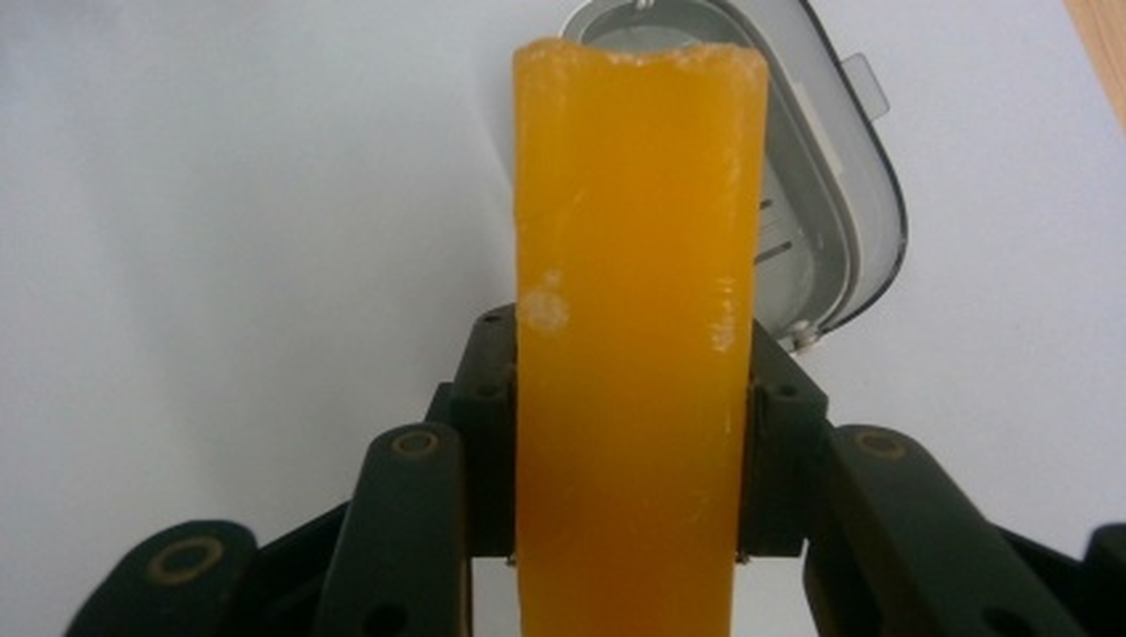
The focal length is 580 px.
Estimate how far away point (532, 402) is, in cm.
7.6
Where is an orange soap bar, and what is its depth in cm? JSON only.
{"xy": [638, 126], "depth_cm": 6.8}
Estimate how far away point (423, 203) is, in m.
0.215
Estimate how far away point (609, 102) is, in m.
0.068
